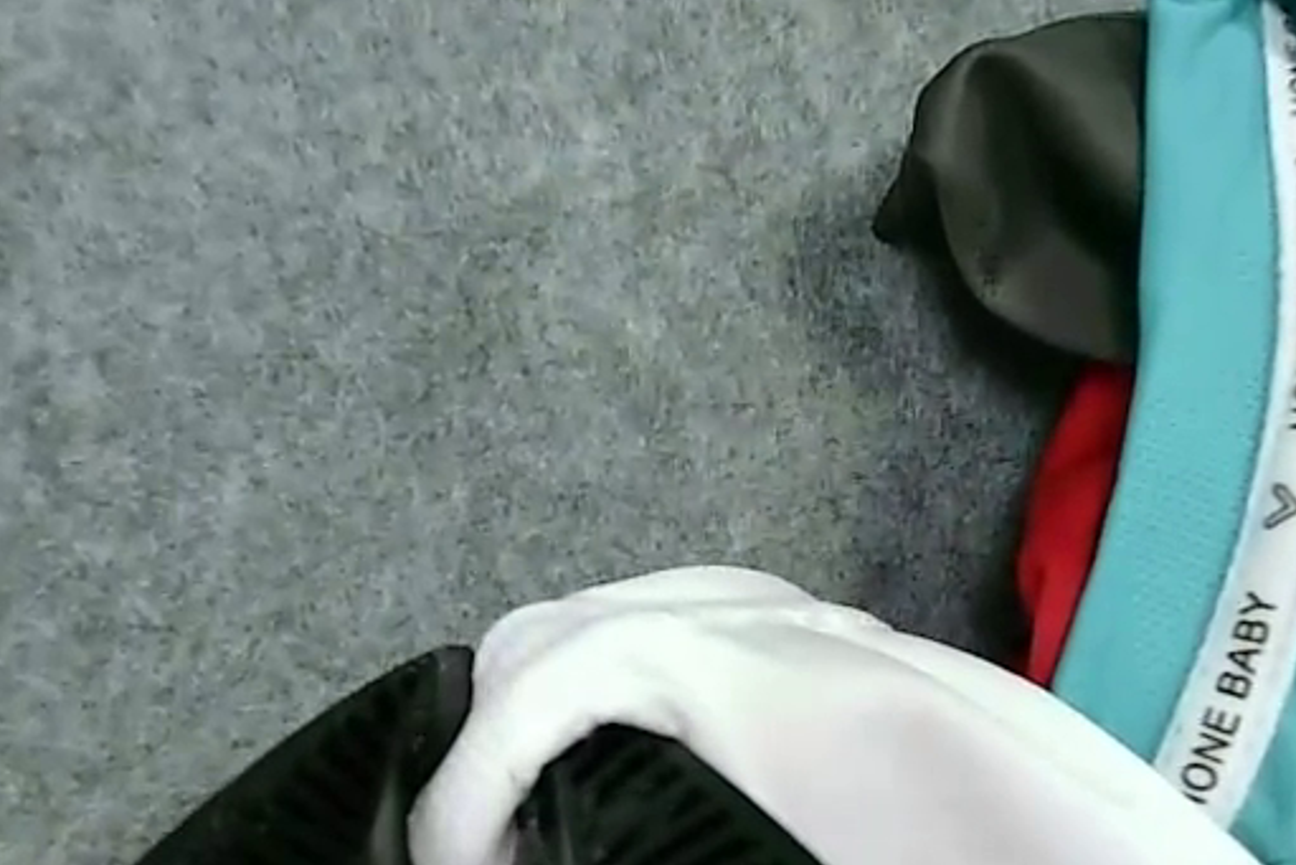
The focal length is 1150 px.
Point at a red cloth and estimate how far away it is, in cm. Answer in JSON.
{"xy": [1071, 490], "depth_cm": 16.6}
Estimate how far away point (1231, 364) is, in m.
0.15
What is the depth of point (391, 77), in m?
0.17
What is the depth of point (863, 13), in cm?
19.2
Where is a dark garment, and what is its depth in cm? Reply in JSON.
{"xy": [1020, 166], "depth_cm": 16.8}
